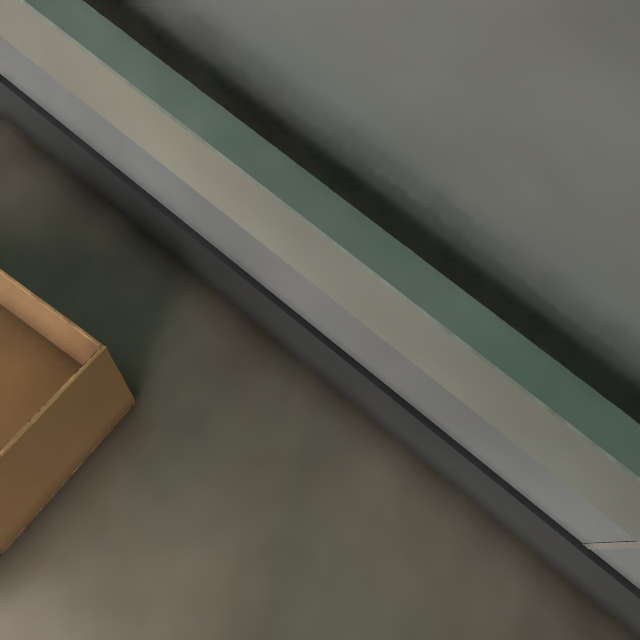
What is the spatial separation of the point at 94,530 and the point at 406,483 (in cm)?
33.7

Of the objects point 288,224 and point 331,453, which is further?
point 331,453

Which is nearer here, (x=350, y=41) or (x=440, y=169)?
(x=350, y=41)

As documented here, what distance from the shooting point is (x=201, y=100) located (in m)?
0.350

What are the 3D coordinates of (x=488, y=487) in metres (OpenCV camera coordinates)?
(0.176, 0.175, 0.583)

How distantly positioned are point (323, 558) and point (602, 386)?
359 millimetres

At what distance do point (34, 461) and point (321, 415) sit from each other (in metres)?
0.303

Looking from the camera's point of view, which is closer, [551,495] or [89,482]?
[551,495]

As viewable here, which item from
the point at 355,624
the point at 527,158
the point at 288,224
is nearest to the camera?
the point at 527,158

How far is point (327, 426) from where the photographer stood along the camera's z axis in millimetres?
649

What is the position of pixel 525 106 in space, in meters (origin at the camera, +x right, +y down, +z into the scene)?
(0.096, -0.099, 0.259)

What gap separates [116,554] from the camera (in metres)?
0.563

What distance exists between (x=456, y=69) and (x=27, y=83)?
21.80 inches

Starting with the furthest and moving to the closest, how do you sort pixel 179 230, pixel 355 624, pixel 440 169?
pixel 179 230 → pixel 355 624 → pixel 440 169

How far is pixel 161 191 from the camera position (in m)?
0.602

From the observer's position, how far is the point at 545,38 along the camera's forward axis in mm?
232

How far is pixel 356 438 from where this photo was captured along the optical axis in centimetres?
64.9

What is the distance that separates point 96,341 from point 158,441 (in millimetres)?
190

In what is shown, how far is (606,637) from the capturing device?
60.7 cm

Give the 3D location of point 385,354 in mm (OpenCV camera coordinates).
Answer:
(63, 33, 535)

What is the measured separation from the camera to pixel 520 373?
31.1 centimetres

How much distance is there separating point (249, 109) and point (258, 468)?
385mm

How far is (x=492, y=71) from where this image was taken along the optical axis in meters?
0.257
